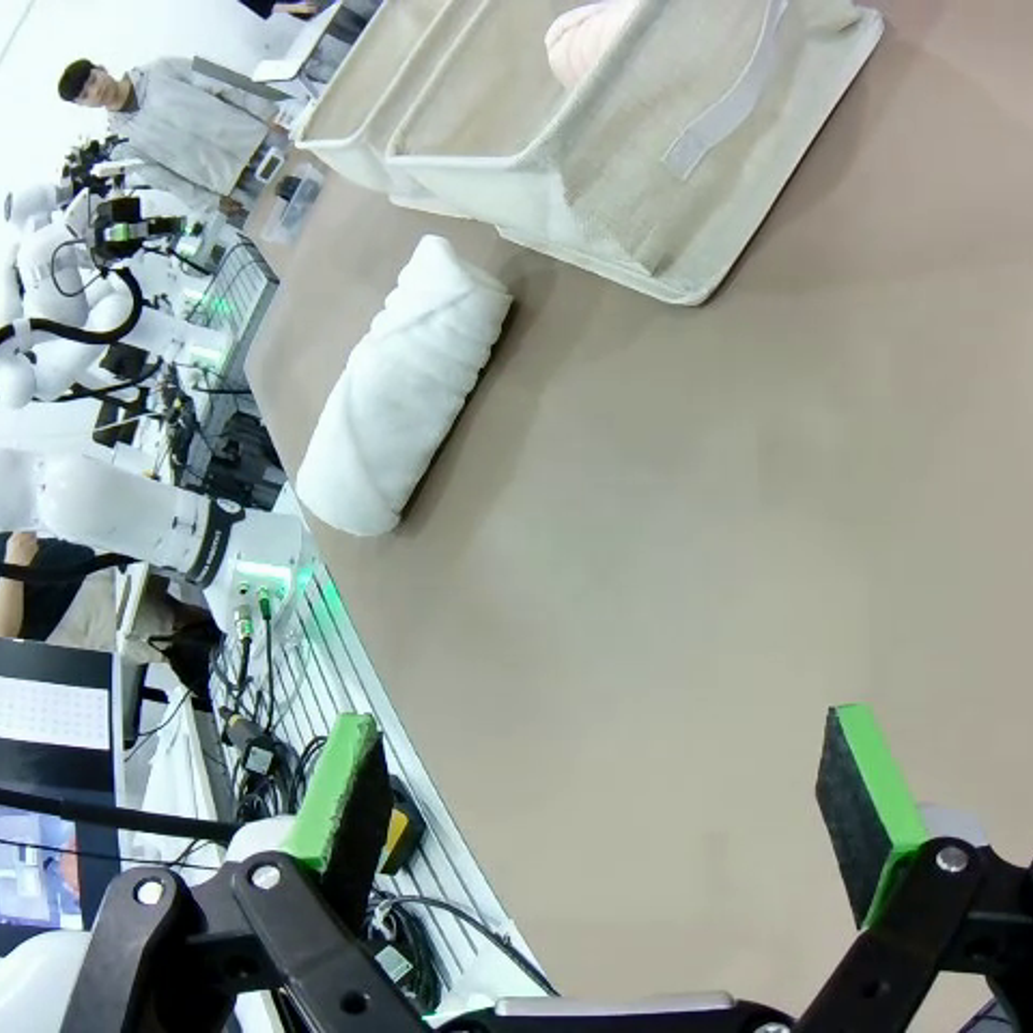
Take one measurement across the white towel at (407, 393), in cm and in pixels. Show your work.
Real size: about 8.4 cm
Opposite edges: (349, 361), (453, 419)
Size in pixels = sqrt((453 - 349)^2 + (419 - 361)^2) = 119 px
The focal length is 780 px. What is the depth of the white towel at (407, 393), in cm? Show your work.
Distance = focal length * real size / size in pixels = 780 * 8.4 / 119 = 55.1 cm
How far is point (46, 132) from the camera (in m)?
3.315
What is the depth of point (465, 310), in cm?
50.0
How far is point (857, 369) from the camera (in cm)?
33.0
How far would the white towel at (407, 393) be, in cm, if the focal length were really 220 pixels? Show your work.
Distance = focal length * real size / size in pixels = 220 * 8.4 / 119 = 15.5 cm
